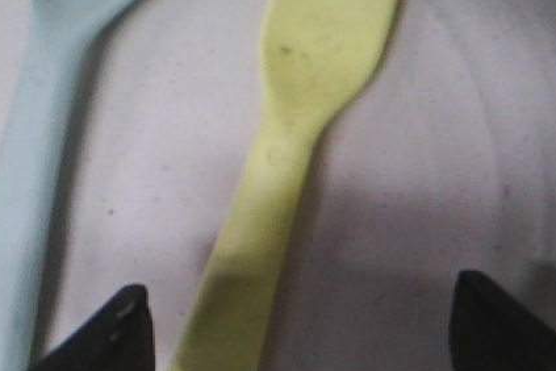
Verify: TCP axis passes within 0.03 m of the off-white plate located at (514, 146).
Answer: no
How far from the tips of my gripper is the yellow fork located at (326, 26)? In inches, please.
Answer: 2.3 in
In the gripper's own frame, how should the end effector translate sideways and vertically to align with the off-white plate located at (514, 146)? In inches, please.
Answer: right by 1.6 in, up by 1.0 in
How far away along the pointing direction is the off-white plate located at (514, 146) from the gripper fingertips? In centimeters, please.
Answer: 2.5 cm
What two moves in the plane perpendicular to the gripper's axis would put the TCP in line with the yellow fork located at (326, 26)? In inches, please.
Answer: right by 0.1 in, up by 1.9 in
